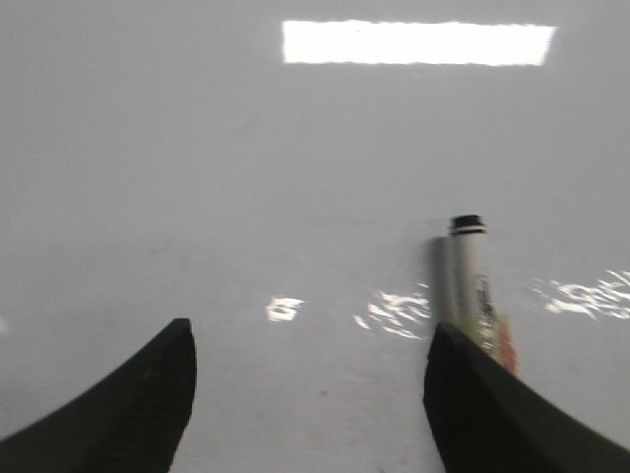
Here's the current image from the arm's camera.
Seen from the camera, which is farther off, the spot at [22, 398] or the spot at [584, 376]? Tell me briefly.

The spot at [584, 376] lies farther out.

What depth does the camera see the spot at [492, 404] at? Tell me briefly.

Around 3.2 in.

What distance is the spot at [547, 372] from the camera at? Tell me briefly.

I'd estimate 9.3 in.

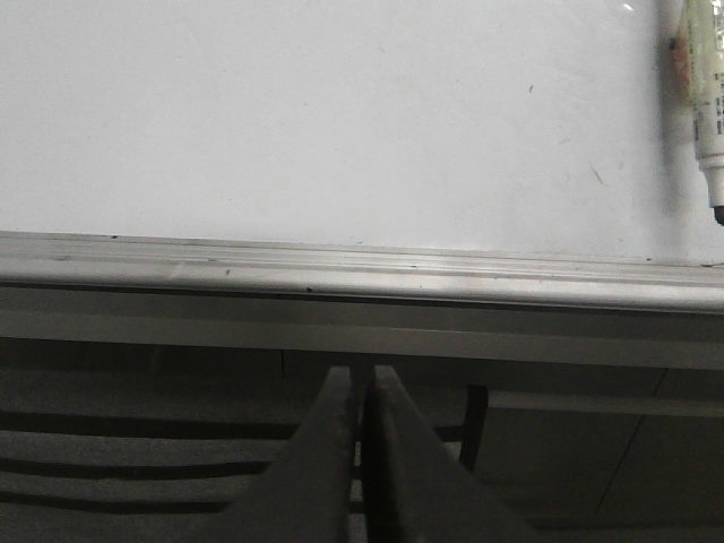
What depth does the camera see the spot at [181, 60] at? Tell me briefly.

Around 9.2 in.

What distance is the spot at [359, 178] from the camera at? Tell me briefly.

I'd estimate 9.2 in.

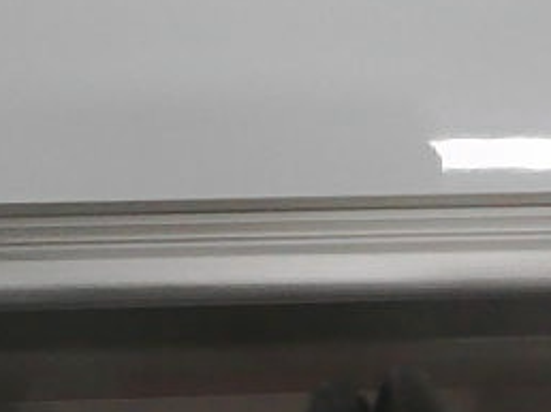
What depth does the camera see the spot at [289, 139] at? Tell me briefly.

Around 8.1 in.

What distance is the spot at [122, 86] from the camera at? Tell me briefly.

I'd estimate 8.2 in.

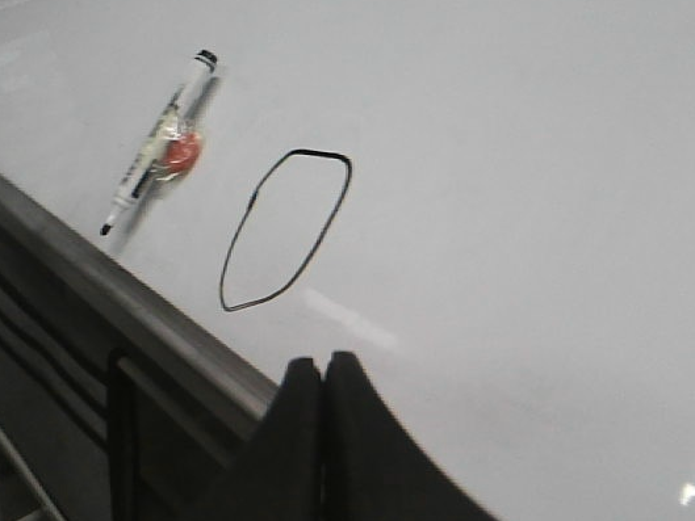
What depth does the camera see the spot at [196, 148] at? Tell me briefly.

Around 16.4 in.

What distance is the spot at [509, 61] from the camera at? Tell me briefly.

I'd estimate 12.8 in.

